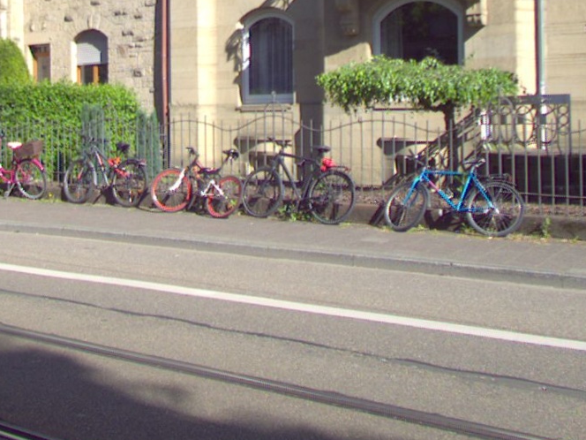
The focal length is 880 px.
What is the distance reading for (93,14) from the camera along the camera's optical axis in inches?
846

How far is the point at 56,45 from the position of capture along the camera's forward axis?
72.7 ft

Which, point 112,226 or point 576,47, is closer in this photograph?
point 112,226

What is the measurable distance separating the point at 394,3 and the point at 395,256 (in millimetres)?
9310

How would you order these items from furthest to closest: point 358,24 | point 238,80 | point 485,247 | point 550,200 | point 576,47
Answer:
1. point 238,80
2. point 358,24
3. point 576,47
4. point 550,200
5. point 485,247

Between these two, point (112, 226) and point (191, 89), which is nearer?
point (112, 226)

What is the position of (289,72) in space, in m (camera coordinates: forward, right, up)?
(19.95, -0.09, 3.22)

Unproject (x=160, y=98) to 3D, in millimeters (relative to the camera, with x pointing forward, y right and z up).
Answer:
(20714, -3133, 2782)

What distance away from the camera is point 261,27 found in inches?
789

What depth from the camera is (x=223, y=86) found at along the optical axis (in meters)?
19.9

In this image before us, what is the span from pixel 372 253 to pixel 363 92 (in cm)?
571

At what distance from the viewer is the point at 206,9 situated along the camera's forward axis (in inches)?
782

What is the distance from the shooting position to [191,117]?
2004 centimetres

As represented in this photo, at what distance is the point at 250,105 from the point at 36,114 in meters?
5.32

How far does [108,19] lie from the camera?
21.2 metres

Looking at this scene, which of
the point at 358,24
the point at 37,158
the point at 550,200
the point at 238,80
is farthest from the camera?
the point at 238,80

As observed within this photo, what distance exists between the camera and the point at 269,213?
12.3m

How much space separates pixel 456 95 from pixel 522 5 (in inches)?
175

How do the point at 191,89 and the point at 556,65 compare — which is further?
the point at 191,89

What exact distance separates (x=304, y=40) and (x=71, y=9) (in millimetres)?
6779

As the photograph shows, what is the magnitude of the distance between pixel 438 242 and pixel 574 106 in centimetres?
428

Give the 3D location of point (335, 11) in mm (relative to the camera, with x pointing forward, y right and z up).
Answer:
(18048, 857, 4109)

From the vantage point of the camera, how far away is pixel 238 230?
1164 cm
